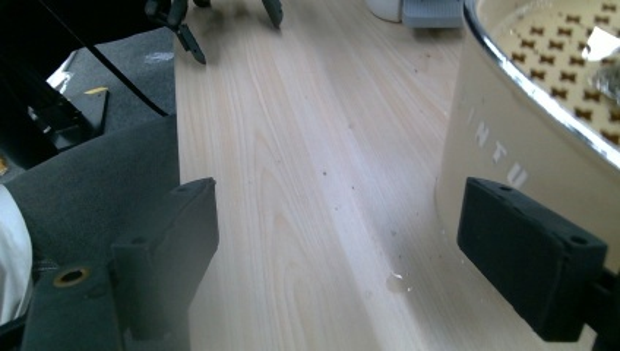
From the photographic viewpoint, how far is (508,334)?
17.4cm

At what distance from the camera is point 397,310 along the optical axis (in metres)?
0.188

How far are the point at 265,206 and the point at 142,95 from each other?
1.652 ft

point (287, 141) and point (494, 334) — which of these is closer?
point (494, 334)

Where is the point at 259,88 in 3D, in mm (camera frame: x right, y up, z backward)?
(-49, 86, -315)

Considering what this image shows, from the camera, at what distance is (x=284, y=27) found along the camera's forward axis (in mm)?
369

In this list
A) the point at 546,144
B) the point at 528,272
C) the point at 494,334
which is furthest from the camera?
the point at 494,334

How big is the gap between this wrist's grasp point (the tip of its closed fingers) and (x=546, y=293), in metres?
0.064

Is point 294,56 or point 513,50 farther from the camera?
point 294,56

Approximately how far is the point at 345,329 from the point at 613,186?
0.483 ft

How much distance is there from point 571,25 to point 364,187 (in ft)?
0.474

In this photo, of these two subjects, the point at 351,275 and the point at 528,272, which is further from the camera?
the point at 351,275

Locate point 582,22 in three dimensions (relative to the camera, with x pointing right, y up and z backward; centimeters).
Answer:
(13.0, 7.2, -15.0)

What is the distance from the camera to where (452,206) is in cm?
19.1

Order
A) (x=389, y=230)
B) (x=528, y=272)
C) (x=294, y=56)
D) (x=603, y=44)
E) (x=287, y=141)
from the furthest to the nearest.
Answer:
(x=294, y=56)
(x=287, y=141)
(x=389, y=230)
(x=603, y=44)
(x=528, y=272)

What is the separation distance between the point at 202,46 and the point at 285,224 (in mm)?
259

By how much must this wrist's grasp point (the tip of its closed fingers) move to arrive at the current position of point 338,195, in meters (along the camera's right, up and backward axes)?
(0.013, -0.009, -0.123)

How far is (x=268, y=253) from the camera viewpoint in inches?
8.62

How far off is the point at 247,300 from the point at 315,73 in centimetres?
21.7

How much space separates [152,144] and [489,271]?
0.384 meters

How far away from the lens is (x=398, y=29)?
33.6 cm

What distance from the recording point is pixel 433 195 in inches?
8.87

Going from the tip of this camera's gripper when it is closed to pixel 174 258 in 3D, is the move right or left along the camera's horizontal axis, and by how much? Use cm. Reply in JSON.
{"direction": "left", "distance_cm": 3.4}

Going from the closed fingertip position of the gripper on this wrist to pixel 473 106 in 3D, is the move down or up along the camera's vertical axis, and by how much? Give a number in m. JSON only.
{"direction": "up", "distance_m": 0.036}

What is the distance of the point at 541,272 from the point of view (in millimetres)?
67

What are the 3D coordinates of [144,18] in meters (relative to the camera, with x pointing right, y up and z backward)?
(-0.693, 0.657, -1.322)

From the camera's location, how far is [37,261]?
32.0cm
